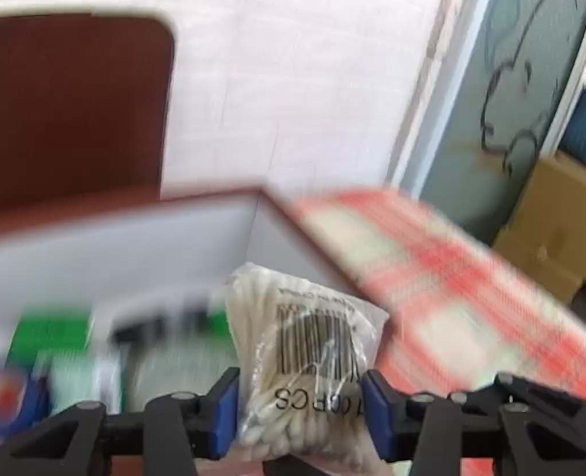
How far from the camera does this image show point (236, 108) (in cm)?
49.9

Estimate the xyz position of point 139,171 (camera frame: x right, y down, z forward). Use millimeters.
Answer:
(-159, -71, 425)

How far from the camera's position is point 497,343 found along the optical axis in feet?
1.401

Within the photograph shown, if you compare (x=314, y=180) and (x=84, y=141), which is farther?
(x=314, y=180)

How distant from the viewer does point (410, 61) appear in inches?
26.20

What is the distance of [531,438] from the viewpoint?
0.250 feet

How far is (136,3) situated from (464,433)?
1.376 ft

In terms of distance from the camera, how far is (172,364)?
0.857ft

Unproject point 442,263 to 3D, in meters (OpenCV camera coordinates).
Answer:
(0.193, 0.030, 0.534)

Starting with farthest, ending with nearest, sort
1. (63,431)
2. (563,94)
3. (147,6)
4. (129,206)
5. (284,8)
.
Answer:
(563,94) → (284,8) → (147,6) → (129,206) → (63,431)

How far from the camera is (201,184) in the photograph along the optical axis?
1.722 ft

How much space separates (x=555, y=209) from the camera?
45.00 inches

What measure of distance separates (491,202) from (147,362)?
1212 mm

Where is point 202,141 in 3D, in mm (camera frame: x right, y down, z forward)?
(-106, -115, 492)

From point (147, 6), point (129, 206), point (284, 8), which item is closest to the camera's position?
point (129, 206)

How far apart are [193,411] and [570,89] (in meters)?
1.588

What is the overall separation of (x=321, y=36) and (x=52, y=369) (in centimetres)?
48.7

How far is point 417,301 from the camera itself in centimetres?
45.7

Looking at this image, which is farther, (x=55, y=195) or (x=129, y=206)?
(x=55, y=195)

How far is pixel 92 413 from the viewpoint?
82mm

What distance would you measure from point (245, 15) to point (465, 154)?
684mm

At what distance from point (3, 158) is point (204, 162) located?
9.71 inches

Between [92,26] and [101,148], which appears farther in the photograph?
[101,148]
